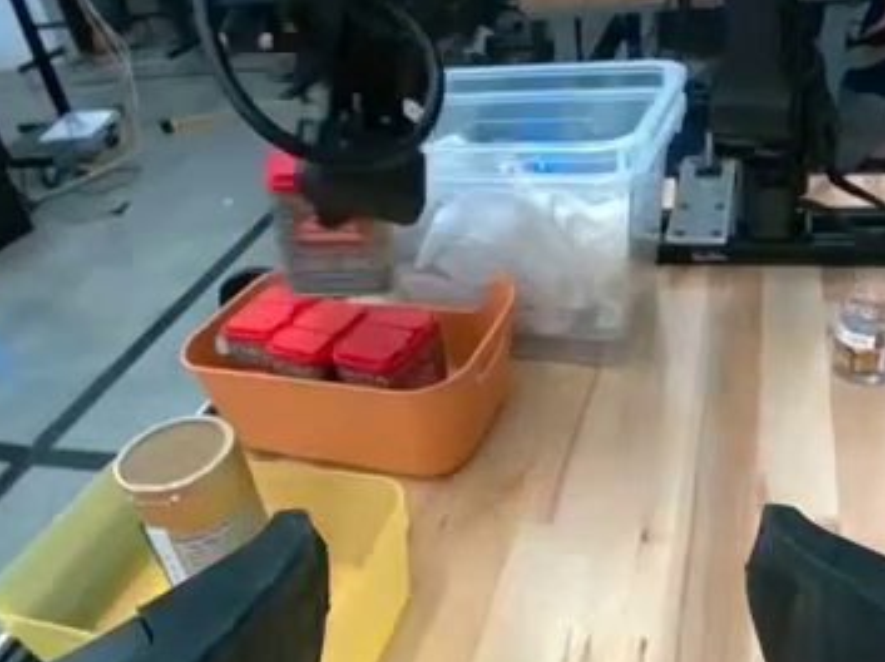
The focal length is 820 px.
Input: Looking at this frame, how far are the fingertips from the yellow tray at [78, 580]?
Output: 42 centimetres.
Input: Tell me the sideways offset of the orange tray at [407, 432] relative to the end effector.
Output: Left by 4 centimetres.
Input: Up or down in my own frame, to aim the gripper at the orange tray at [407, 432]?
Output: Down.
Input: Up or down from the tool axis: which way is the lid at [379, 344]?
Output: Down.
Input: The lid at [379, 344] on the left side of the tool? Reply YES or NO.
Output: YES.
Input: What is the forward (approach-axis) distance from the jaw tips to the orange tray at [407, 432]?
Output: 37 centimetres.
